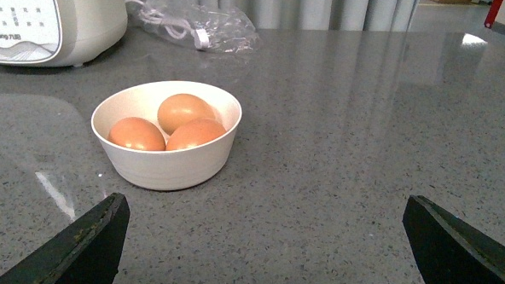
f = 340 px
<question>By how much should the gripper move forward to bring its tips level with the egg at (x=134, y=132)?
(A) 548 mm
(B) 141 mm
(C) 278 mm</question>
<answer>B</answer>
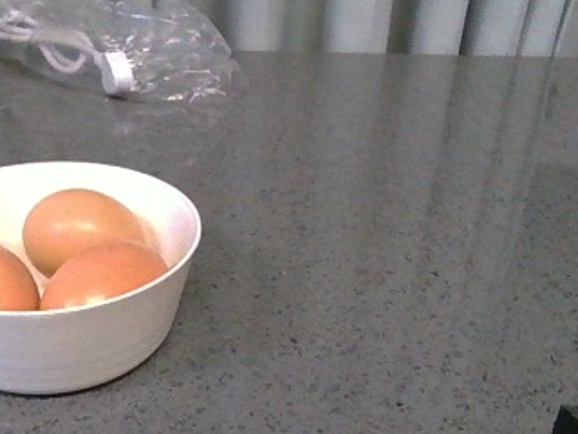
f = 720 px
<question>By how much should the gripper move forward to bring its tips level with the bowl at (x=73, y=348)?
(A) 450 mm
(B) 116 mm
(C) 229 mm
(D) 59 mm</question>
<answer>B</answer>
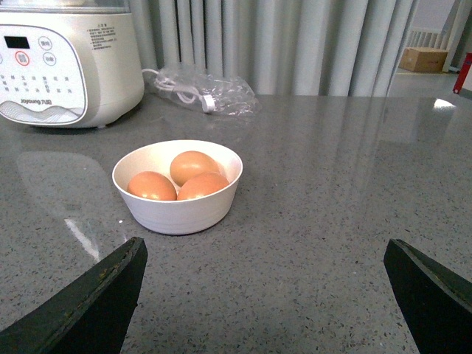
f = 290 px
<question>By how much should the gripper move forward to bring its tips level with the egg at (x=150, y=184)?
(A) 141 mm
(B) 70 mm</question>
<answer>A</answer>
